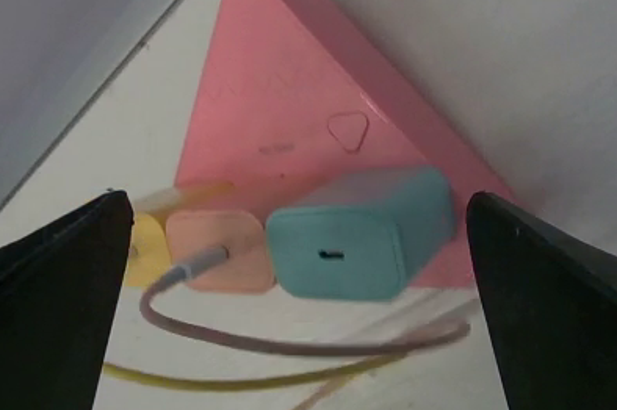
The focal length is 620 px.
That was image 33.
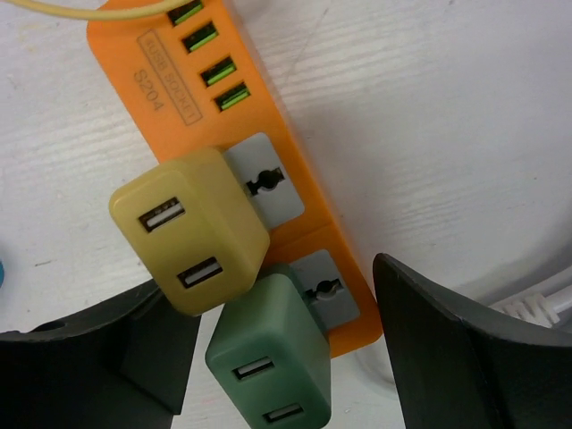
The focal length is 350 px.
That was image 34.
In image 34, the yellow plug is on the left.
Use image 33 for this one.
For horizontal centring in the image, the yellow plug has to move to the right.
